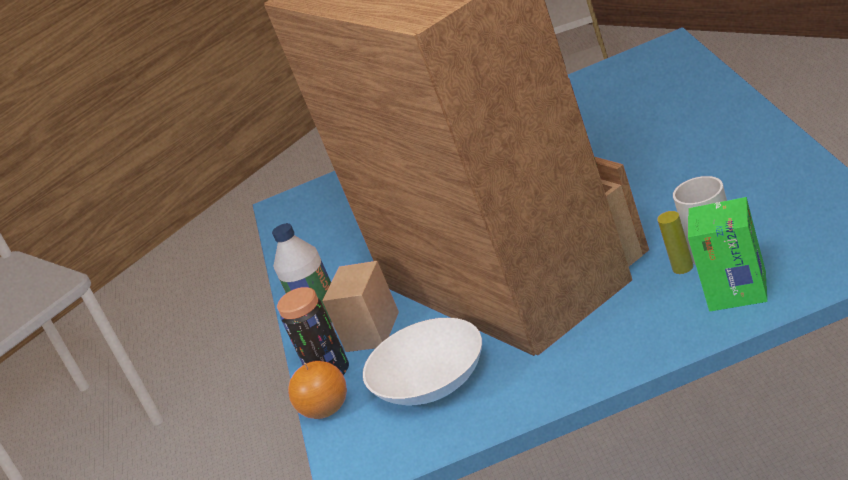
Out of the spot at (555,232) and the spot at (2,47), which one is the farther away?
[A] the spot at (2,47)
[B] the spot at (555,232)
A
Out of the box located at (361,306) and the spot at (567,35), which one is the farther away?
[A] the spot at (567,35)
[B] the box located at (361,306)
A
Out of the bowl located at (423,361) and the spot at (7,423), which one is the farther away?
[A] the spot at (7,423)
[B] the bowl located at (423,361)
A
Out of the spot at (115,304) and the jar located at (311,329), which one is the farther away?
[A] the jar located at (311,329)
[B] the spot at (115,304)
B
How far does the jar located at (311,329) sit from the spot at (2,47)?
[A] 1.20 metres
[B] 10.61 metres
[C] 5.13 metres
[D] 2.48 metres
D
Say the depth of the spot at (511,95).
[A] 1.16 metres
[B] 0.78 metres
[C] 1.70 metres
C
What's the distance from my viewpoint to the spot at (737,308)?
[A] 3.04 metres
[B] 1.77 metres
B
